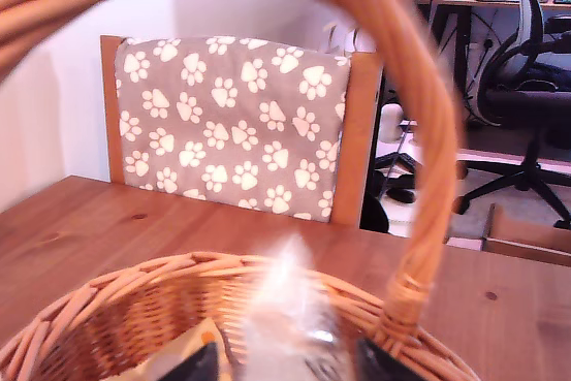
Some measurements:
The paw-print chair width in centimeters? Format: JSON
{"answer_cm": 18}
I need to know which of the paw-print chair and the woven basket is farther from the camera. Format: JSON
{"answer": "paw-print chair"}
